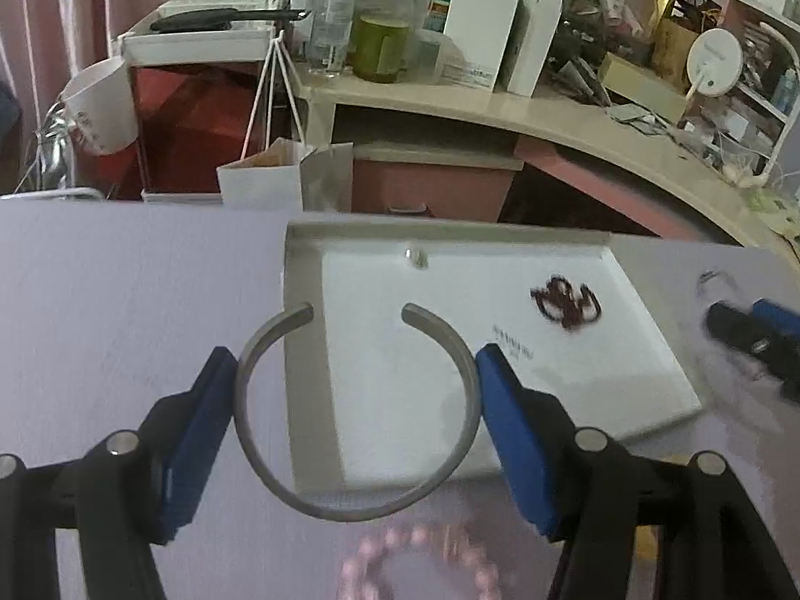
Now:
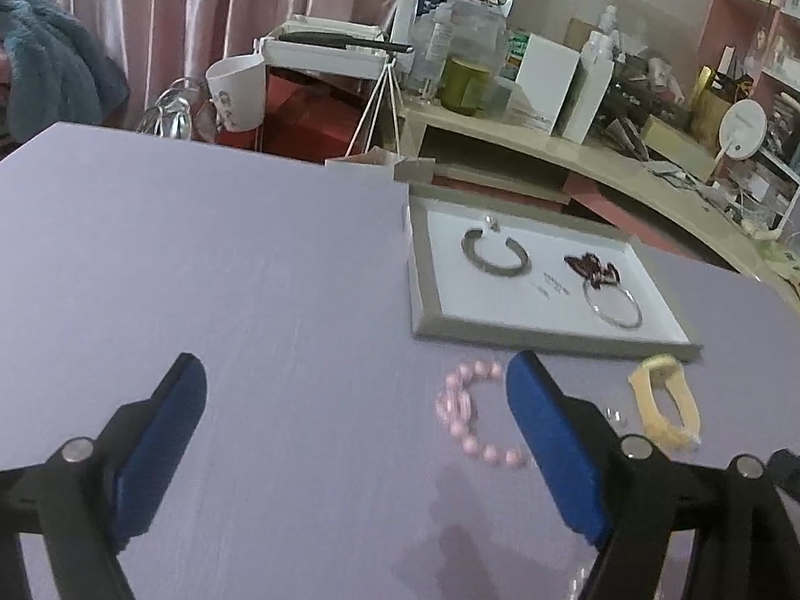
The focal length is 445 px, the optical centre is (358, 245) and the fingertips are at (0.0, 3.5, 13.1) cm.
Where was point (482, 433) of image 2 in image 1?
out of view
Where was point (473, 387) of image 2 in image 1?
[385, 565]
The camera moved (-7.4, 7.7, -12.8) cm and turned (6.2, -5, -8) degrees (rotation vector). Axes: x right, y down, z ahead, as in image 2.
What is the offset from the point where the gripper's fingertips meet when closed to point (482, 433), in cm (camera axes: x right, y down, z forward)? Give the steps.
Match in image 1: out of view, so can't triangulate
Depth by eye ~ 25.7 cm
Right of the camera ~ 7.9 cm
Down from the camera ~ 12.0 cm
Offset = (right, down, depth) - fingertips = (7.9, 12.0, 25.7) - (0.0, 3.5, 13.1) = (7.9, 8.5, 12.6) cm
Between the fingers? no
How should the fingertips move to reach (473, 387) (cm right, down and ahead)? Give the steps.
Match in image 1: (385, 565)
Lens distortion: too large to triangulate
Depth by eye ~ 28.8 cm
Right of the camera ~ 8.0 cm
Down from the camera ~ 9.8 cm
Offset = (right, down, depth) - fingertips = (8.0, 9.8, 28.8) - (0.0, 3.5, 13.1) = (8.0, 6.3, 15.7) cm
Between the fingers? no
